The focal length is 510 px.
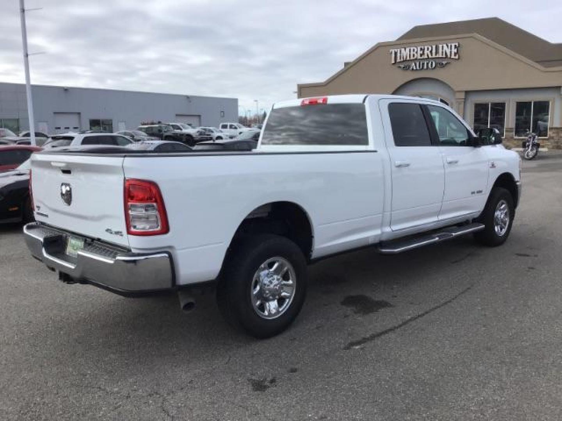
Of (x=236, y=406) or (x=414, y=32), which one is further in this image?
(x=414, y=32)

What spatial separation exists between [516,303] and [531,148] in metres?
21.1

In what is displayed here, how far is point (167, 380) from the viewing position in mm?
3502

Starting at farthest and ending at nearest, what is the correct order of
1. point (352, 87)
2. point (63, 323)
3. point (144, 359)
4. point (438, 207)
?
point (352, 87), point (438, 207), point (63, 323), point (144, 359)

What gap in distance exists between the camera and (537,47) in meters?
36.5

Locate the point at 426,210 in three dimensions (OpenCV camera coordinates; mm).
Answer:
(1603, 2, 5582)

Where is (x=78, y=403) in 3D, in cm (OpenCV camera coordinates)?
(-128, 122, 321)

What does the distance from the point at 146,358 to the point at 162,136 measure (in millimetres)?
39001

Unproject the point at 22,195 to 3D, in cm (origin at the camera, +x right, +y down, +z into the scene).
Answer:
(-442, -25, 867)

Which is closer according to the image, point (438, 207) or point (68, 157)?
point (68, 157)

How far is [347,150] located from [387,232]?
93 cm

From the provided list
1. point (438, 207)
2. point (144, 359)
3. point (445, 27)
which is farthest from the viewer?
point (445, 27)

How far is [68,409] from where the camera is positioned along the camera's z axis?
3.14 metres

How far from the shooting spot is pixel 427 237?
219 inches

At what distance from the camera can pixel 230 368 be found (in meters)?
3.67

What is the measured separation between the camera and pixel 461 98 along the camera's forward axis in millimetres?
29391

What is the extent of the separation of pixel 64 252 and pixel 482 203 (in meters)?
5.06

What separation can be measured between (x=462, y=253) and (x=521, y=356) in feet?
10.3

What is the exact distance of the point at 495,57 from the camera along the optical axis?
2794 centimetres

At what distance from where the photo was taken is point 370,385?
133 inches

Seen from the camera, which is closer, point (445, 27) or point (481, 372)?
point (481, 372)

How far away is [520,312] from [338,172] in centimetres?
210

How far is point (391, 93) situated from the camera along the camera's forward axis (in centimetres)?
3122
